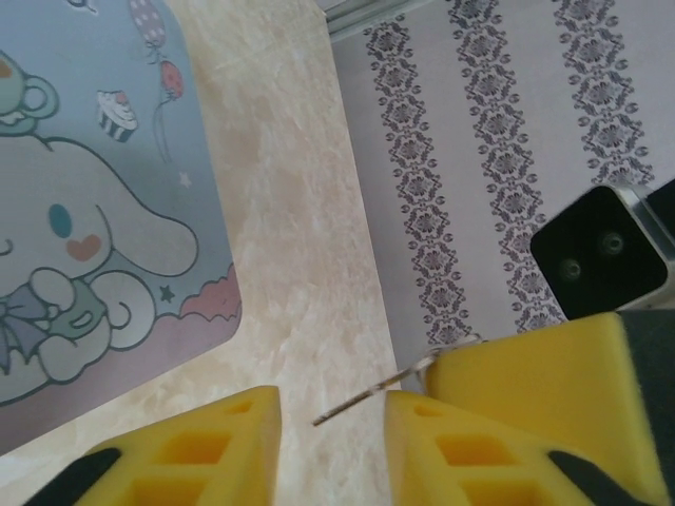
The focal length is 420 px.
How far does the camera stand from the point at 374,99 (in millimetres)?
676

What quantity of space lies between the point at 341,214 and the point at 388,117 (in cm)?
25.0

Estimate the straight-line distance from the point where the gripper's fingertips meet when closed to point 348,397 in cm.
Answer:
34.5

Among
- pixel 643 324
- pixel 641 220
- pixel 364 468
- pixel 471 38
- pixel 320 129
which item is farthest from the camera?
pixel 471 38

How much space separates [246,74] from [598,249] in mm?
308

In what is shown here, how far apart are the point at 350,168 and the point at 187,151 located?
0.453 meters

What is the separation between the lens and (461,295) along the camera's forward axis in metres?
0.639

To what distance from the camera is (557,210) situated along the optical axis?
0.585 meters

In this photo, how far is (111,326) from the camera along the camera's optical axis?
0.350 feet

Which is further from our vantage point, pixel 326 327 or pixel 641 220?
pixel 326 327

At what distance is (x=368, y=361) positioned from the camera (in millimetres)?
495

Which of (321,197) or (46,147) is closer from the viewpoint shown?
(46,147)

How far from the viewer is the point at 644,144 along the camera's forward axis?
1.777 ft

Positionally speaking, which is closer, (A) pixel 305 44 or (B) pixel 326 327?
(B) pixel 326 327

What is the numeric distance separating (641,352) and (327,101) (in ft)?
1.712

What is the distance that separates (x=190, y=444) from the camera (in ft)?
0.236

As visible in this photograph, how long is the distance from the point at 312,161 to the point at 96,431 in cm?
34.4

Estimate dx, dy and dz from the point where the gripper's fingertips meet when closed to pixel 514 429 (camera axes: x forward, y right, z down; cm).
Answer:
(-2.3, 3.1, -0.4)

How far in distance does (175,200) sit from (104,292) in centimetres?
4.2

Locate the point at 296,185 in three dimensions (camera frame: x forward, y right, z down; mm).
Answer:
(409, -33, -70)

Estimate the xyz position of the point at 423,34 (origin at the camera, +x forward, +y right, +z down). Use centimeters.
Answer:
(64.3, 14.5, -34.7)

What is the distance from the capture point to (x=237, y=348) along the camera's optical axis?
0.273m

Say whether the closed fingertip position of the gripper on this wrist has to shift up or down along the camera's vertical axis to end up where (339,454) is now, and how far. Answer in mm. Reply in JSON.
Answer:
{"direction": "down", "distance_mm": 146}

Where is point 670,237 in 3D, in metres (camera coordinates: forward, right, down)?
(0.133, 0.110, -0.006)

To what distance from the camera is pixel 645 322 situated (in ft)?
0.274

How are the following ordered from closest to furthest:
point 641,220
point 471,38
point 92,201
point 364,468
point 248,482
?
point 248,482, point 92,201, point 641,220, point 364,468, point 471,38

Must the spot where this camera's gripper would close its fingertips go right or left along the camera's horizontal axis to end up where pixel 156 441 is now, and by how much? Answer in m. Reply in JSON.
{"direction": "left", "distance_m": 0.029}
